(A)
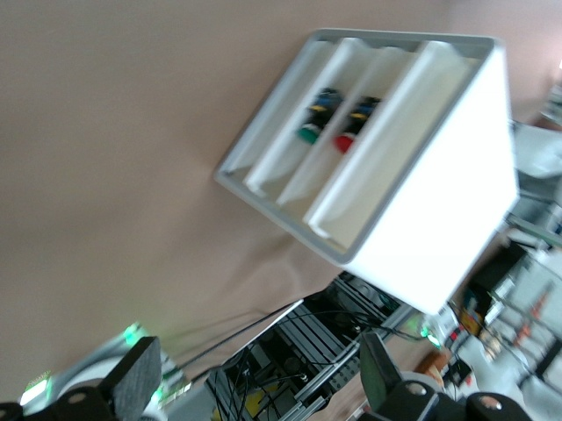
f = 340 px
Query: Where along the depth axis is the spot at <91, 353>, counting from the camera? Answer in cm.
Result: Roughly 55.4 cm.
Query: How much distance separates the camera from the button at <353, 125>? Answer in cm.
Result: Maybe 43.2 cm.
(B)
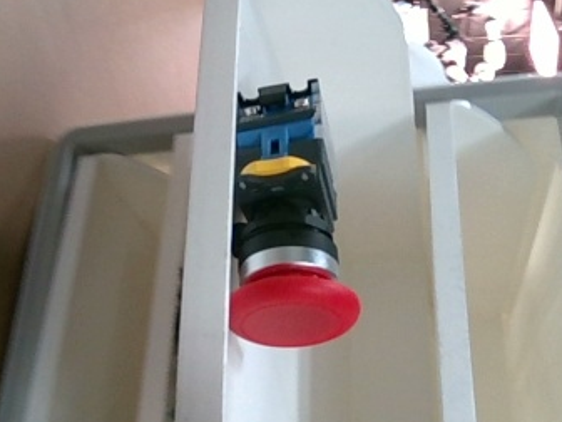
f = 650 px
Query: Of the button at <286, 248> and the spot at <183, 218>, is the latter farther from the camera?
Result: Yep.
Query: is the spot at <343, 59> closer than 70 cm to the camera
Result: Yep.
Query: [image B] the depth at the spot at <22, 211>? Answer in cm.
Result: About 34.3 cm from the camera.
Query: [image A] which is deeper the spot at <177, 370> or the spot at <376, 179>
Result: That would be the spot at <177, 370>.
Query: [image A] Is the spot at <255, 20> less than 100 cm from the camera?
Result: Yep.
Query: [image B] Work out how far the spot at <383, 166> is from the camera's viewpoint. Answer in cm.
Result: Somewhere near 32.2 cm.
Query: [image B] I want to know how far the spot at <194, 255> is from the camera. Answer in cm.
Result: The spot at <194, 255> sits about 16.4 cm away.
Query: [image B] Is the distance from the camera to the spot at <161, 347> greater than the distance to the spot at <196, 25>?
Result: Nope.
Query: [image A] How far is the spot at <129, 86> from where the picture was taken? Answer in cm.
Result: Depth: 41.4 cm.
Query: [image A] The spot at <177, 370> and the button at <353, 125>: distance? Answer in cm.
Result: That's roughly 57.9 cm.
